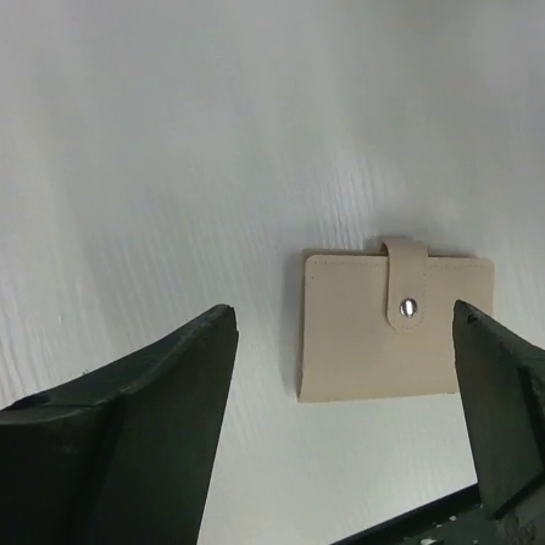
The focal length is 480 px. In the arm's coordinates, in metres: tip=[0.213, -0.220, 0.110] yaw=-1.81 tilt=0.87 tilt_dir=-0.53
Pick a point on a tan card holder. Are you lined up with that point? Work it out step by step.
Tan card holder: pixel (377, 312)
Where the gripper would land if lowered vertically: (282, 283)
Error right in the picture ≈ 0.047 m
Error up in the picture ≈ -0.016 m
Picture right, in the arm's axes = (cos(yaw), sin(yaw)) = (cos(-1.81), sin(-1.81)) = (-0.237, -0.972)
Picture up, in the arm's axes = (-sin(yaw), cos(yaw)) = (0.972, -0.237)
Move = error right × picture right + error up × picture up = 0.047 × (-0.237, -0.972) + (-0.016) × (0.972, -0.237) = (-0.027, -0.042) m
Goal = tip + move = (0.213, -0.220) + (-0.027, -0.042) = (0.186, -0.262) m
Length of the move = √((-0.027)² + (-0.042)²) = 0.050 m
Lined up (within 0.02 m)? 0.050 ≥ 0.02, so no
